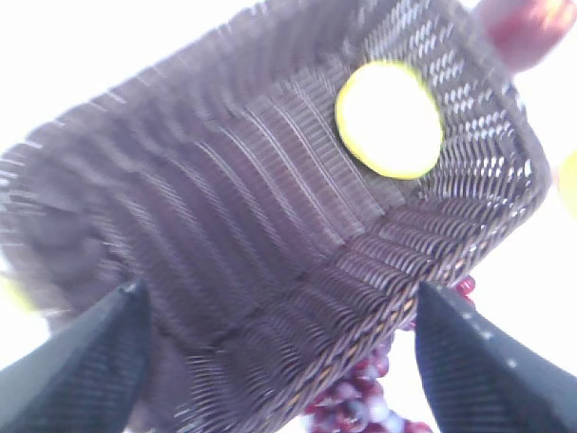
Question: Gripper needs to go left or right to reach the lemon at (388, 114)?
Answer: right

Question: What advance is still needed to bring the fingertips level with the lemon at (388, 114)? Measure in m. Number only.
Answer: 0.28

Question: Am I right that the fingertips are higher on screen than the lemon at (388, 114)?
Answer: no

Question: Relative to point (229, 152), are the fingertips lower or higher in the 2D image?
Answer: lower

